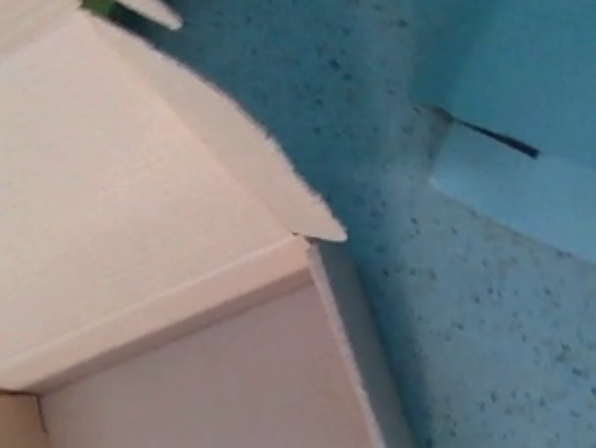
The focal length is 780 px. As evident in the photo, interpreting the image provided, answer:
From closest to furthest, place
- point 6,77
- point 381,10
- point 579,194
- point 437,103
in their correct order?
point 6,77
point 579,194
point 437,103
point 381,10

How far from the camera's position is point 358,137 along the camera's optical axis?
0.934ft

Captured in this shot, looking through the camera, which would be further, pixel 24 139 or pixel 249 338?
pixel 249 338

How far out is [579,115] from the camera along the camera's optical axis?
9.17 inches

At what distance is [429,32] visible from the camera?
0.280 metres

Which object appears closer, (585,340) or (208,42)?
(585,340)

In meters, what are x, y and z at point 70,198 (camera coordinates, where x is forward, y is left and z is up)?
(0.208, 0.061, 0.007)

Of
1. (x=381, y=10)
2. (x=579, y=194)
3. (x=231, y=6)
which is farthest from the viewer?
(x=231, y=6)

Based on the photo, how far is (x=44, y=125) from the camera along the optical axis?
186mm

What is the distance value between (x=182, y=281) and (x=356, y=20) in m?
0.118

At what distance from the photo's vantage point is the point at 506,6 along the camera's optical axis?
0.249m

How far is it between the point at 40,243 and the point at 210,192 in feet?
0.170

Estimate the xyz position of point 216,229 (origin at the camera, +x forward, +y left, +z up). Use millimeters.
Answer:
(232, 25, -2)

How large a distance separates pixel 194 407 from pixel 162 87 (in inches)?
5.40

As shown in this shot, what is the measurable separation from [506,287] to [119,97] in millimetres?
138

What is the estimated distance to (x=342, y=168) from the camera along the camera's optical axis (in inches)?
11.22

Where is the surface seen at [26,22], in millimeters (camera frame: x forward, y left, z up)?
(160, 55, 41)

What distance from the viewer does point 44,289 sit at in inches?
9.45

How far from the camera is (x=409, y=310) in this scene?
26.4 cm

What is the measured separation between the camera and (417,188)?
10.68 inches

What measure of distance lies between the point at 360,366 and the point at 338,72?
120 mm

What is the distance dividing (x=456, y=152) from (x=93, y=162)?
0.121 meters
